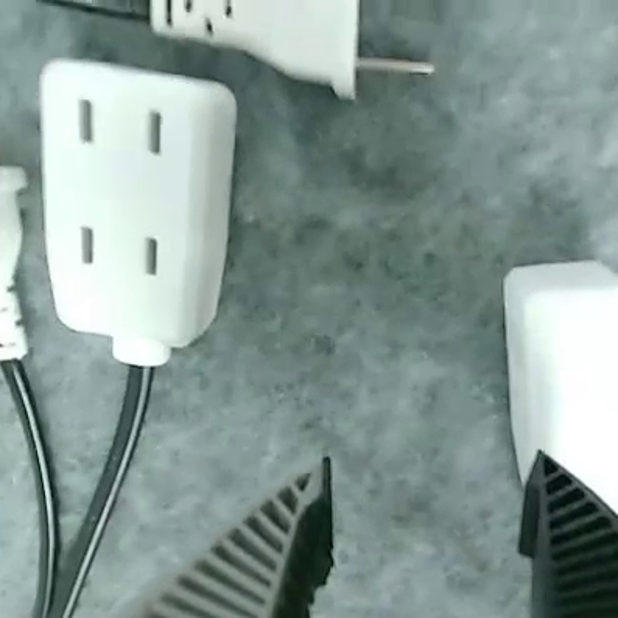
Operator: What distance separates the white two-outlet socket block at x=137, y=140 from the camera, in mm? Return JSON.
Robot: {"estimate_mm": 118}
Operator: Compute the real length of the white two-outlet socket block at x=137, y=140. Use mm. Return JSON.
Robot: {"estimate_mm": 52}
